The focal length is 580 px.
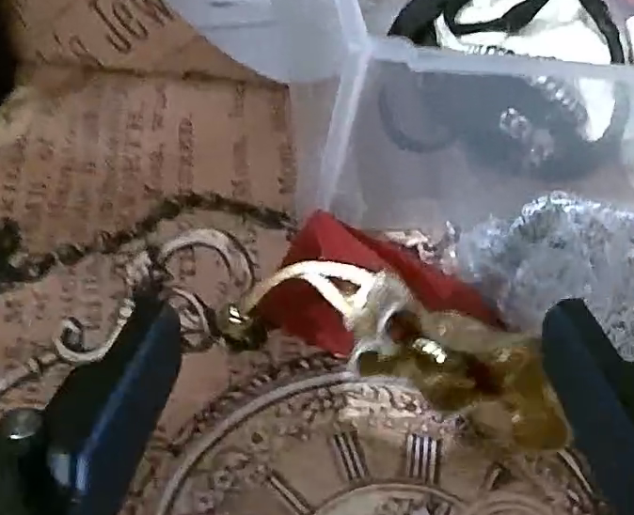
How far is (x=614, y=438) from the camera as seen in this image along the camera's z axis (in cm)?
7.8

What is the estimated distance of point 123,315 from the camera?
158 mm

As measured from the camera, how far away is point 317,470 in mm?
138

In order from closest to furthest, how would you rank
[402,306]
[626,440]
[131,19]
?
[626,440] < [402,306] < [131,19]

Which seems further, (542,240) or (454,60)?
(542,240)

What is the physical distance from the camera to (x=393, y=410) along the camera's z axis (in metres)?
0.153

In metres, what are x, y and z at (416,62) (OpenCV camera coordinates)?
(0.022, -0.043, 0.122)

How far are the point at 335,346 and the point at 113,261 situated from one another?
0.232ft

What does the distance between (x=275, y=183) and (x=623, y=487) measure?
0.151 meters

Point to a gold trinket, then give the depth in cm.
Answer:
(456, 378), 12.2 cm

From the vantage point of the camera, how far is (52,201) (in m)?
0.180

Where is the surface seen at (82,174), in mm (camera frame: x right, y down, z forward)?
(-82, -26, 188)

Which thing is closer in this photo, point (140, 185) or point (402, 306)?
point (402, 306)

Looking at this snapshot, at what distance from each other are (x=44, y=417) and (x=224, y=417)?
7.1cm

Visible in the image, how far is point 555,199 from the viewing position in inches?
6.27

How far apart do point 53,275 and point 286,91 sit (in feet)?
0.377

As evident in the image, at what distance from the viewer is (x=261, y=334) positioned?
0.163 m

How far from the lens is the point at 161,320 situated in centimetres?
10.6
